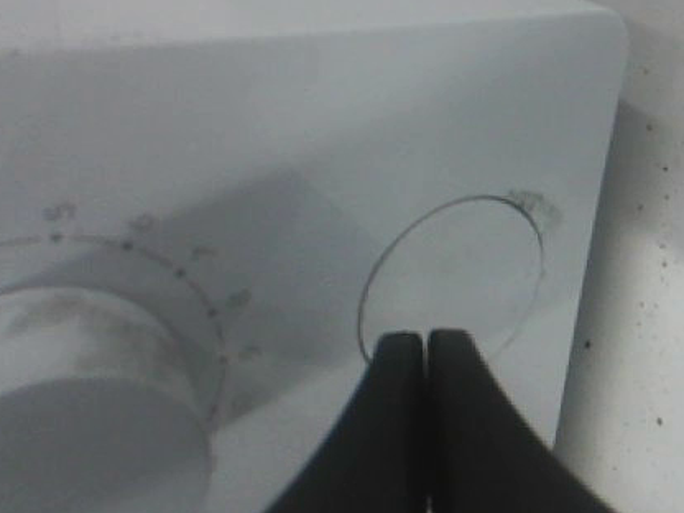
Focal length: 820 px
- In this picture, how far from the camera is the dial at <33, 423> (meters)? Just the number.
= 0.090
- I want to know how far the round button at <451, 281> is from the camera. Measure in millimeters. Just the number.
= 124
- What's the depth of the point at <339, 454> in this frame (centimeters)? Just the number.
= 8.6
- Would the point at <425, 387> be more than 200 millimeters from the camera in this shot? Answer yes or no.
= no
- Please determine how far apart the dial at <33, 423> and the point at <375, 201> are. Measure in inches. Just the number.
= 1.9
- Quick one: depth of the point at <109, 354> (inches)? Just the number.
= 3.7
